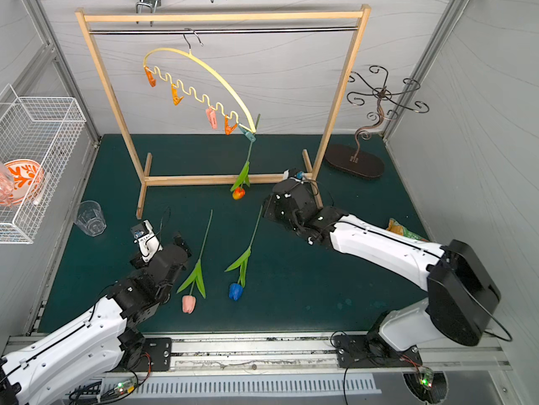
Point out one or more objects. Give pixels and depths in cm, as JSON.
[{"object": "blue tulip flower", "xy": [236, 289], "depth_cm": 82.5}, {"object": "bronze wire jewelry stand", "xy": [366, 164], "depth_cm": 112.7}, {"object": "orange white patterned bowl", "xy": [27, 175], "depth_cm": 69.0}, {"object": "clear faceted drinking glass", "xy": [91, 220], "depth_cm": 98.4}, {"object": "pink tulip flower", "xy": [188, 302], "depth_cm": 80.9}]
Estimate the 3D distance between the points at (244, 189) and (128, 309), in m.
0.495
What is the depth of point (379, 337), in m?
0.649
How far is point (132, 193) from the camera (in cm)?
103.4
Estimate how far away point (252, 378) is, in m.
0.724
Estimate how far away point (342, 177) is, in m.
1.117
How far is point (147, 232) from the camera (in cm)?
71.0
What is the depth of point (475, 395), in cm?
71.2
